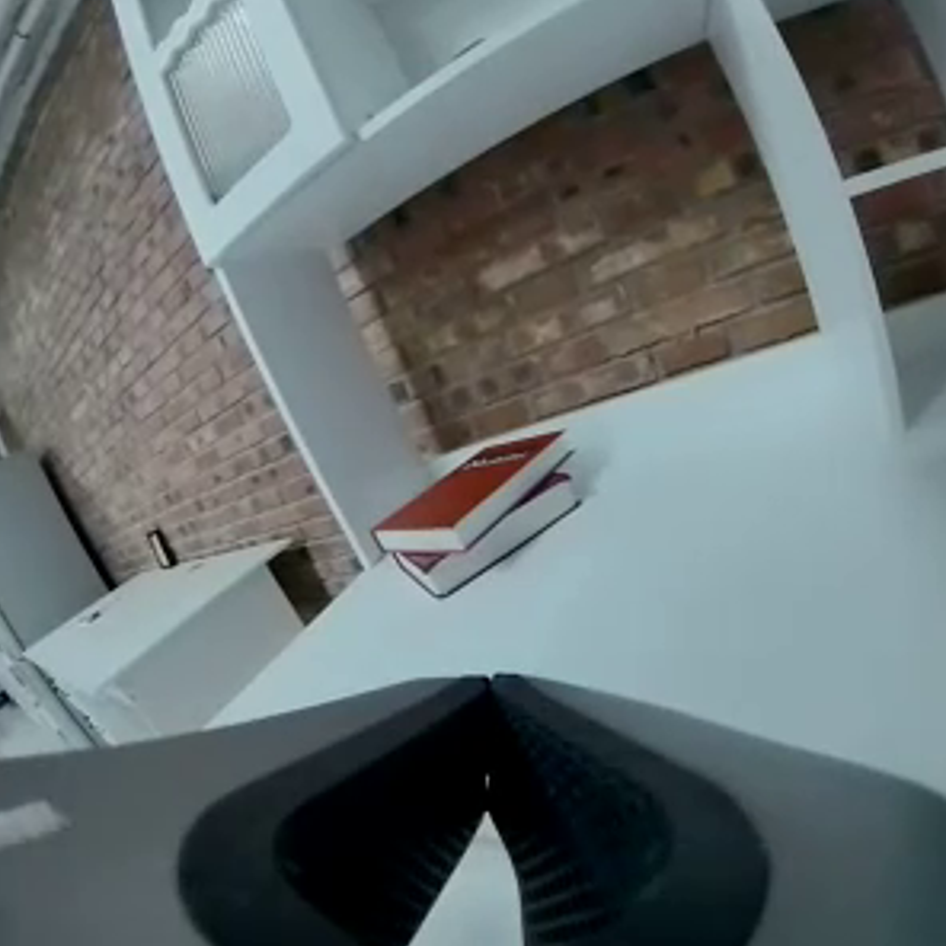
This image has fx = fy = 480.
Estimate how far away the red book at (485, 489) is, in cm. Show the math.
Real span: about 25.6 cm
Opposite edges: (401, 551), (561, 433)
Span in pixels = sqrt((561 - 401)^2 + (551 - 433)^2) = 199 px
Distance from the camera = focal length * real span / span in pixels = 480 * 25.6 / 199 = 61.7 cm
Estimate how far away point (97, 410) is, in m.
1.421
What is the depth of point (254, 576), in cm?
107.9
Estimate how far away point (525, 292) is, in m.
0.762
